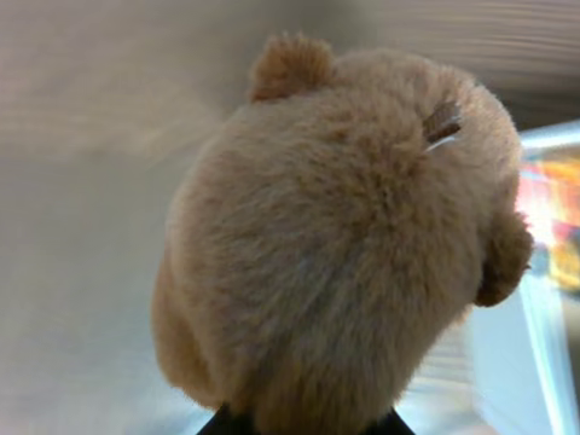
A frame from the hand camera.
Please tell me whether the brown furry plush toy at (335, 230) or point (569, 228) is farther from the camera.
Point (569, 228) is the farther one.

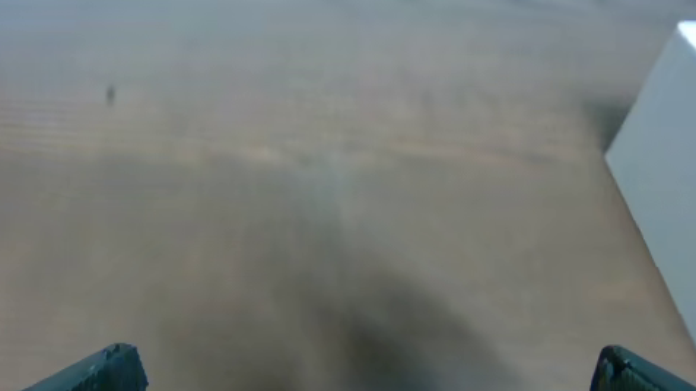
Please tell me whether point (21, 108) or point (660, 187) is farther from the camera.
Point (21, 108) is the farther one.

